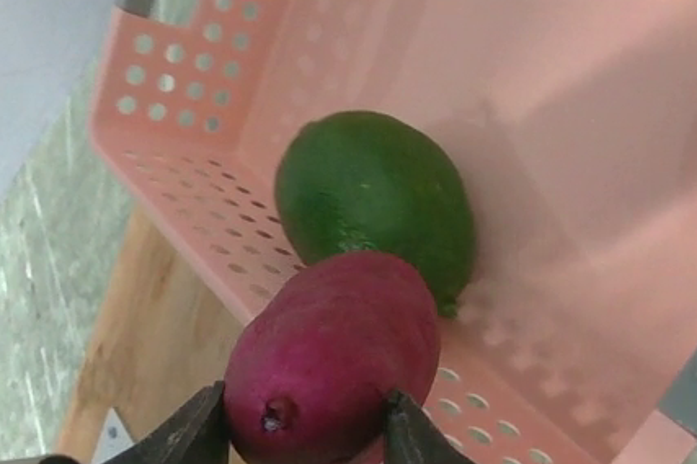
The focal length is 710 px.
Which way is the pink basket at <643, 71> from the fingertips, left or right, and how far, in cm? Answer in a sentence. The arm's lateral step to align the jaws with the pink basket at <643, 71> is 10.5 cm right.
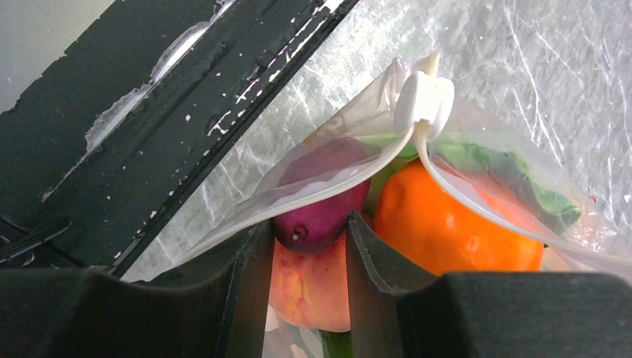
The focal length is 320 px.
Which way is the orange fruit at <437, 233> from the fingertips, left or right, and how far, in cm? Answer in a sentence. The arm's lateral step to align the jaws with the orange fruit at <437, 233> is 5.6 cm right.
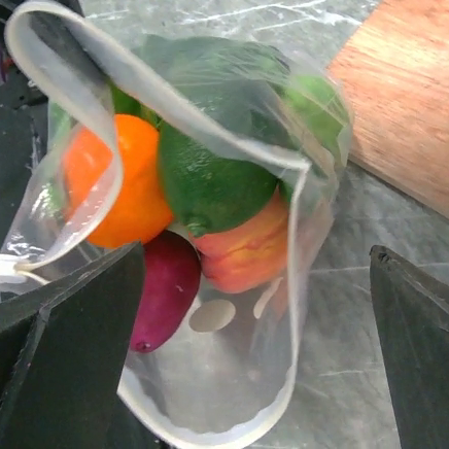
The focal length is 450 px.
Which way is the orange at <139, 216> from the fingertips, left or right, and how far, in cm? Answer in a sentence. The arm's lateral step to align the jaws with the orange at <139, 216> is 5.7 cm left.
